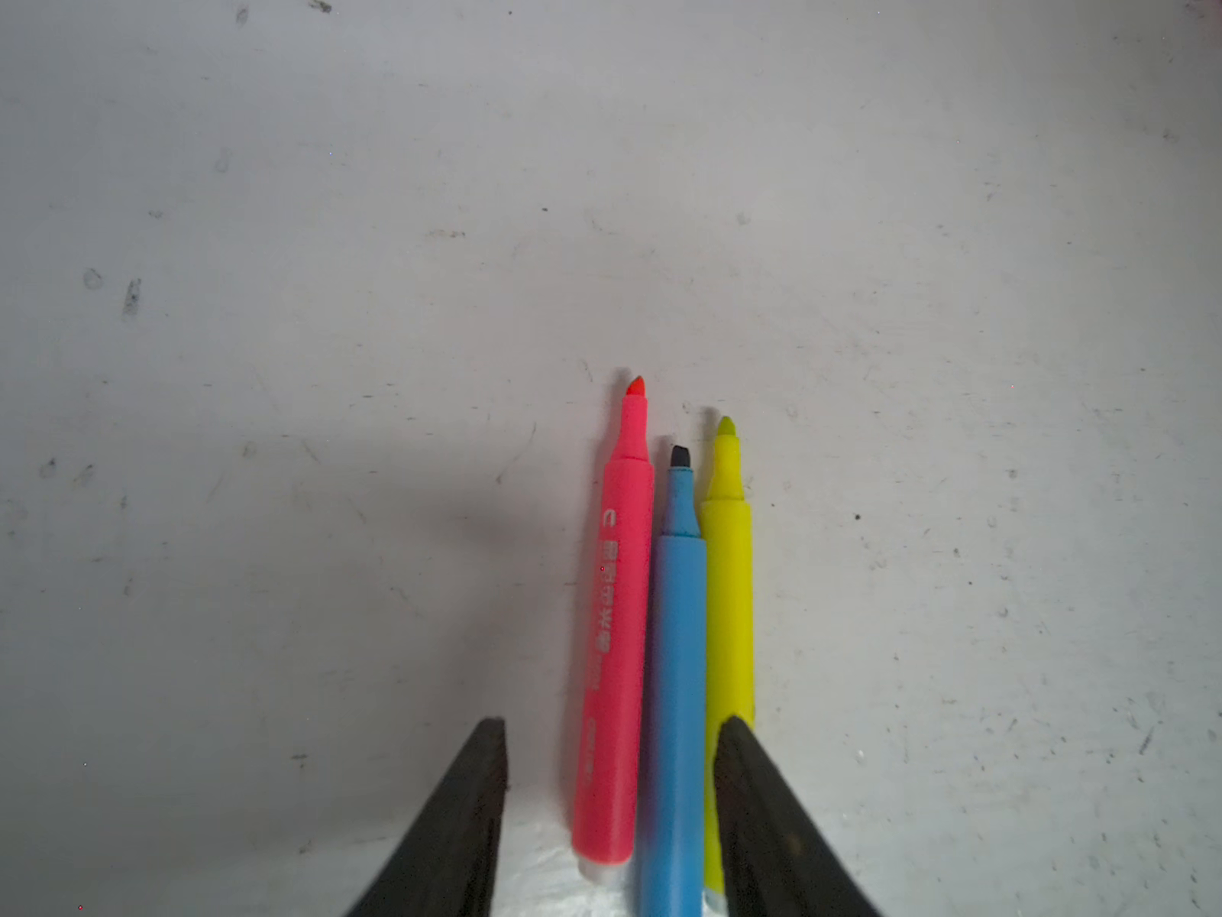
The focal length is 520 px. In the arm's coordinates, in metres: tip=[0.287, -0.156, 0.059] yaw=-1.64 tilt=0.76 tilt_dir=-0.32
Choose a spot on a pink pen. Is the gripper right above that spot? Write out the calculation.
Pink pen: at (603, 829)
Going straight down, the gripper lands at: (560, 695)
Gap right in the image ≈ 0.010 m
Gap up in the image ≈ -0.026 m
Image right, in the arm's axes = (cos(yaw), sin(yaw)) = (cos(-1.64), sin(-1.64)) = (-0.069, -0.998)
Image up, in the arm's axes = (-sin(yaw), cos(yaw)) = (0.998, -0.069)
Move = gap right * image right + gap up * image up = 0.010 * (-0.069, -0.998) + (-0.026) * (0.998, -0.069) = (-0.027, -0.008) m
Goal = tip + move = (0.287, -0.156) + (-0.027, -0.008) = (0.260, -0.164) m
Length of the move = sqrt((-0.027)^2 + (-0.008)^2) = 0.028 m
Lined up (within 0.02 m)? 0.028 >= 0.02, so no
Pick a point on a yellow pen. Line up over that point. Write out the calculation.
Yellow pen: at (725, 517)
Going straight down, the gripper lands at: (560, 695)
Gap right in the image ≈ 0.046 m
Gap up in the image ≈ 0.045 m
Image right, in the arm's axes = (cos(yaw), sin(yaw)) = (cos(-1.64), sin(-1.64)) = (-0.069, -0.998)
Image up, in the arm's axes = (-sin(yaw), cos(yaw)) = (0.998, -0.069)
Move = gap right * image right + gap up * image up = 0.046 * (-0.069, -0.998) + 0.045 * (0.998, -0.069) = (0.042, -0.049) m
Goal = tip + move = (0.287, -0.156) + (0.042, -0.049) = (0.329, -0.205) m
Length of the move = sqrt(0.042^2 + (-0.049)^2) = 0.065 m
Lined up before the move (within 0.02 m)? 0.065 >= 0.02, so no
